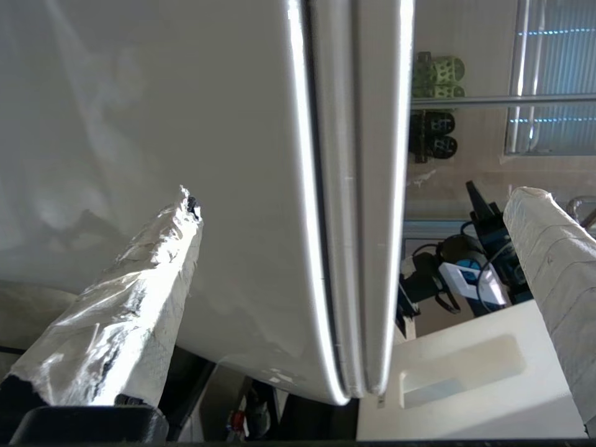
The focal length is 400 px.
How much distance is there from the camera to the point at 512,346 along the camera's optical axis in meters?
0.426

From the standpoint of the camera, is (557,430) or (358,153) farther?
(557,430)

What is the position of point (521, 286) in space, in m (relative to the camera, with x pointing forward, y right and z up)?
(0.695, 0.398, -0.112)

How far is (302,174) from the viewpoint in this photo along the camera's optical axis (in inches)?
7.41

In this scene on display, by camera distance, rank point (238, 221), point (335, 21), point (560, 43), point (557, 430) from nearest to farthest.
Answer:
point (335, 21)
point (238, 221)
point (557, 430)
point (560, 43)

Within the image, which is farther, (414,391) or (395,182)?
(414,391)

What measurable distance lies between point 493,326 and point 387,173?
376 millimetres

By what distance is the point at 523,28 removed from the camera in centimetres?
153.1

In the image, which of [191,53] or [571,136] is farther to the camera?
[571,136]

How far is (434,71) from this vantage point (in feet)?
5.380

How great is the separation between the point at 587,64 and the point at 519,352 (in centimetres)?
162.3

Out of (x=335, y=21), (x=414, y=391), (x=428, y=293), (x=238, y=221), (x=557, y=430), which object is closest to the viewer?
(x=335, y=21)

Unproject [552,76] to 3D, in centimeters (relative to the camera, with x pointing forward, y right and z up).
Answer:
(156.3, 102.4, 59.2)

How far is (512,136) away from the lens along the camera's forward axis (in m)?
1.650

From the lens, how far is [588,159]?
161.2 centimetres

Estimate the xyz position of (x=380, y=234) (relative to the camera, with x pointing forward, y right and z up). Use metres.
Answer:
(0.196, 0.041, -0.005)

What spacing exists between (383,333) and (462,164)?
1.665 meters

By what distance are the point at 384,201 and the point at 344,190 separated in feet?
0.063

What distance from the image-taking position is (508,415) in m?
0.369

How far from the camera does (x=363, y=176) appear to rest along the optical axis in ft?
0.604

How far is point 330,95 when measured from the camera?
0.167 meters

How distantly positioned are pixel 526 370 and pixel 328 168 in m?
0.347

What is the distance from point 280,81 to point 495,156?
175.7 cm
